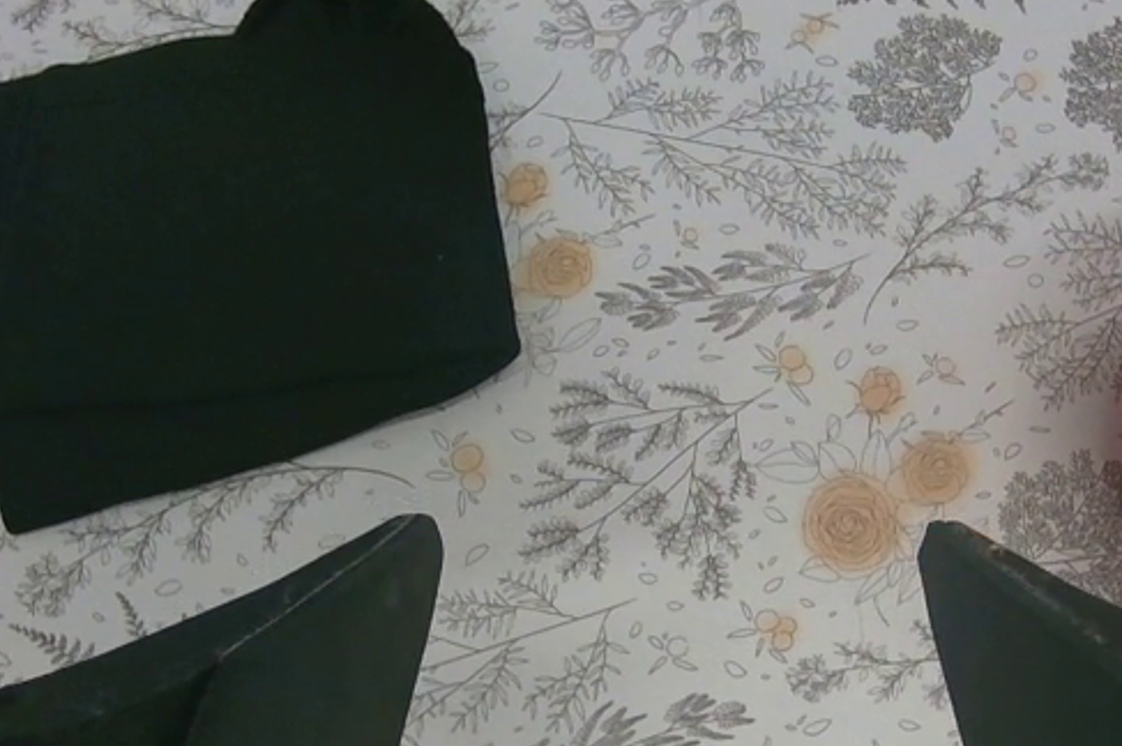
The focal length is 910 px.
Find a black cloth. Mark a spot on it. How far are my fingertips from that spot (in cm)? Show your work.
Where the fingertips would meet: at (678, 541), depth ≈ 14.9 cm
Black cloth: at (236, 249), depth ≈ 35.9 cm
Ahead = object depth - fingertip depth = 35.9 - 14.9 = 21.0 cm
Right of the fingertips ≈ -17.9 cm
Down from the fingertips ≈ -9.1 cm
Straight-line distance = sqrt(ahead^2 + right^2 + down^2) = sqrt(21.0^2 + (-17.9)^2 + (-9.1)^2) = 29.1 cm
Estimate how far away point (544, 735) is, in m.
0.35
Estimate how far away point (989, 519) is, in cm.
36.7
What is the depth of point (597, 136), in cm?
38.9
